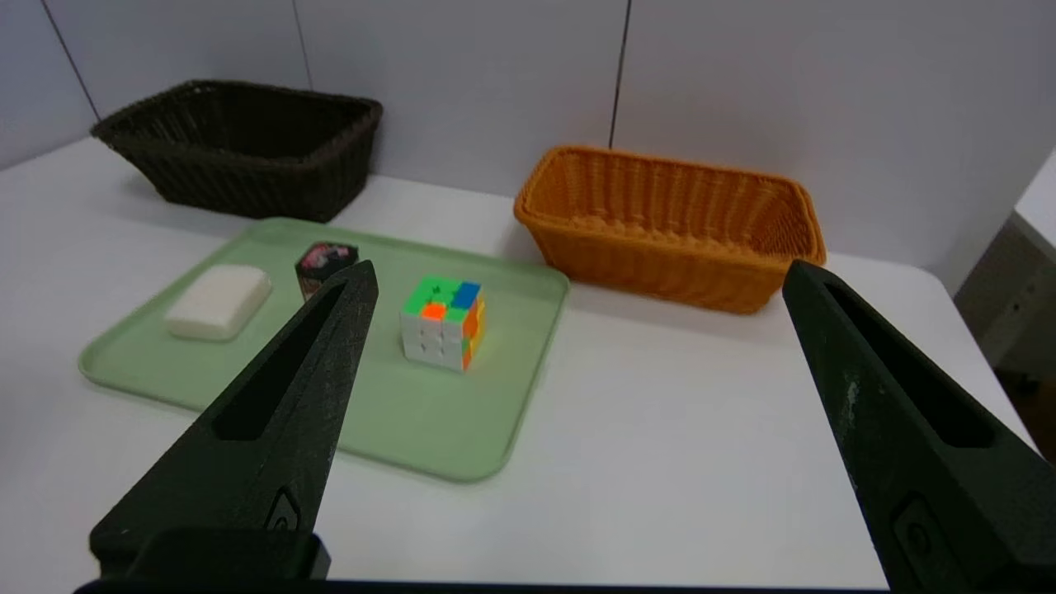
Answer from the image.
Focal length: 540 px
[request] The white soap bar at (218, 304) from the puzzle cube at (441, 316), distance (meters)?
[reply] Around 0.215 m.
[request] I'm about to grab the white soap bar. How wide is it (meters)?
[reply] Around 0.086 m.
